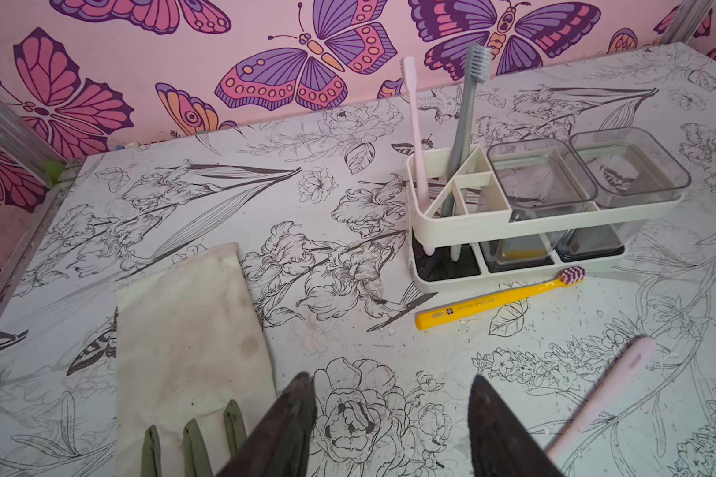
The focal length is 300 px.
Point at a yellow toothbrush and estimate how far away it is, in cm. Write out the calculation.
Position in the image: (468, 308)
Edges: (416, 323), (585, 272)
Size in pixels = sqrt((585 - 416)^2 + (323 - 272)^2) = 177 px
Physical size ≈ 17.9 cm
Depth = focal length * physical size / size in pixels = 300 * 17.9 / 177 = 30.3 cm
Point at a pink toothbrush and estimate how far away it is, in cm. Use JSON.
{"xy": [632, 363], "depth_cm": 25.8}
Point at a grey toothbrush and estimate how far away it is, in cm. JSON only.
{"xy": [480, 54], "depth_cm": 22.1}
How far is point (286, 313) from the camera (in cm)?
30.8
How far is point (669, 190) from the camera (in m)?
0.236
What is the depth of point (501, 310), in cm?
30.0
